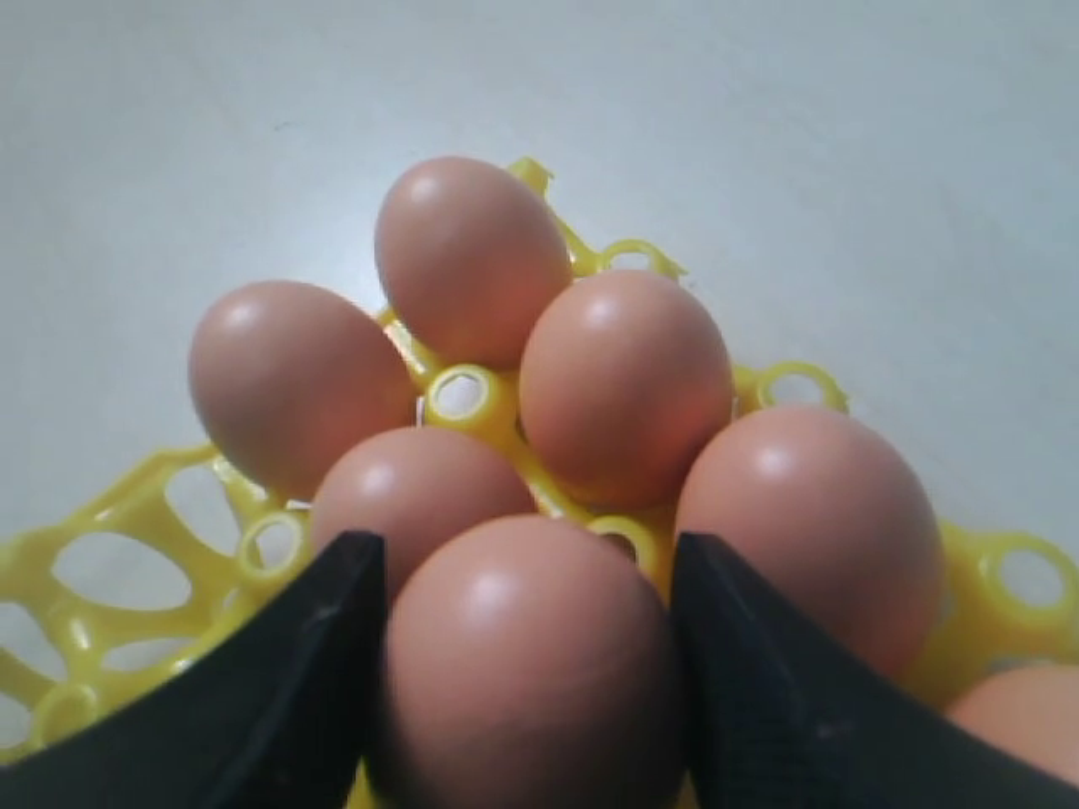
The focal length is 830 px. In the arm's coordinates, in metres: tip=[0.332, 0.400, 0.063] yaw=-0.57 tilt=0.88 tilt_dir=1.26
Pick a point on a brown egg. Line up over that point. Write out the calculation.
Brown egg: at (469, 245)
Spot straight below the gripper: (533, 589)
Error right in the picture ≈ -0.017 m
Error up in the picture ≈ 0.073 m
Picture right, in the arm's axes = (cos(yaw), sin(yaw)) = (cos(-0.57), sin(-0.57)) = (0.842, -0.540)
Picture up, in the arm's axes = (-sin(yaw), cos(yaw)) = (0.540, 0.842)
Move = error right · picture right + error up · picture up = -0.017 · (0.842, -0.540) + 0.073 · (0.540, 0.842) = (0.025, 0.071) m
New position = tip + move = (0.332, 0.400) + (0.025, 0.071) = (0.357, 0.471) m
Distance to move = √(0.025² + 0.071²) = 0.075 m
Already lined up (within 0.02 m)? 0.075 ≥ 0.02, so no
